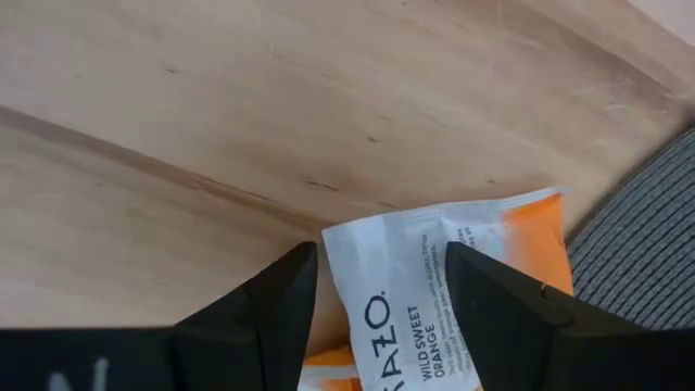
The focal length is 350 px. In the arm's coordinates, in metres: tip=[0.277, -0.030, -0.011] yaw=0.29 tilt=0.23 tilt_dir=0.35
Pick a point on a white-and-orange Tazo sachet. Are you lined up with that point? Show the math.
White-and-orange Tazo sachet: pixel (434, 282)
Going straight down, the gripper lands at: (382, 260)
Error right in the image ~ 0.013 m
Error up in the image ~ -0.004 m
Image right, in the arm's axes = (cos(yaw), sin(yaw)) = (cos(0.29), sin(0.29)) = (0.958, 0.286)
Image up, in the arm's axes = (-sin(yaw), cos(yaw)) = (-0.286, 0.958)
Move = error right * image right + error up * image up = 0.013 * (0.958, 0.286) + (-0.004) * (-0.286, 0.958) = (0.014, 0.000) m
New position = tip + move = (0.277, -0.030) + (0.014, 0.000) = (0.291, -0.030) m
Distance to move = sqrt(0.014**2 + 0.000**2) = 0.014 m
Lined up (within 0.02 m)? 0.014 < 0.02, so yes
